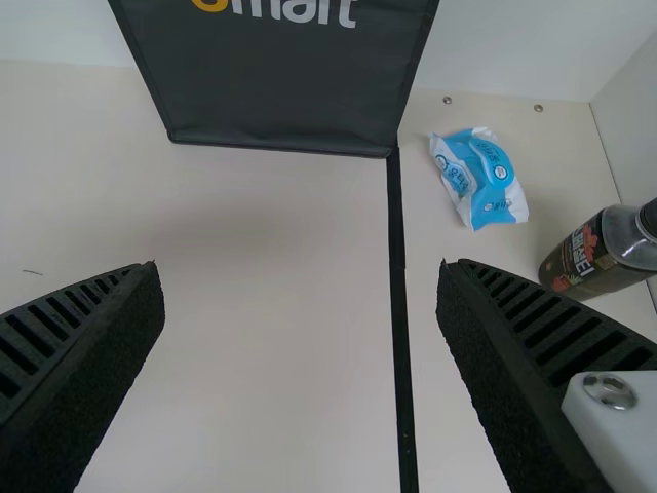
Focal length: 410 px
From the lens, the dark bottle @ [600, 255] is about 0.38 metres away.
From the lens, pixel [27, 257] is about 0.45 metres away.
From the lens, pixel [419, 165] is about 0.54 metres away.
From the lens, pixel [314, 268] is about 0.46 metres away.
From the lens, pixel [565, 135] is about 0.58 metres away.
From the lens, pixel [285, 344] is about 0.43 metres away.
